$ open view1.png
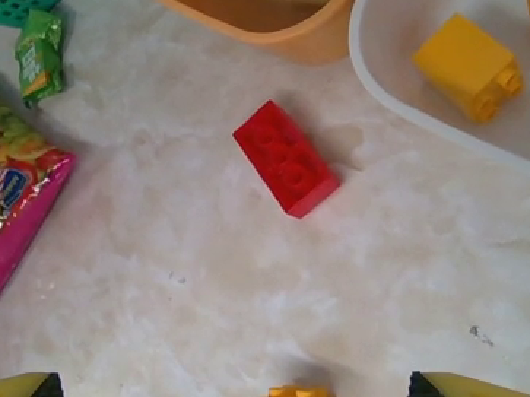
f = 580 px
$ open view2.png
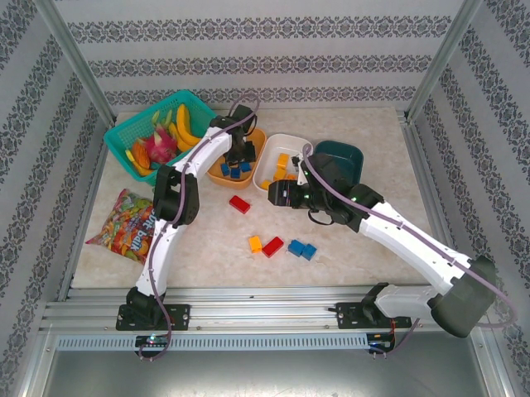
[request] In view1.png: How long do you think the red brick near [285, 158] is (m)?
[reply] 0.067 metres, roughly.
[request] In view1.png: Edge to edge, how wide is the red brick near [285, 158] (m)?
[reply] Roughly 0.035 metres.
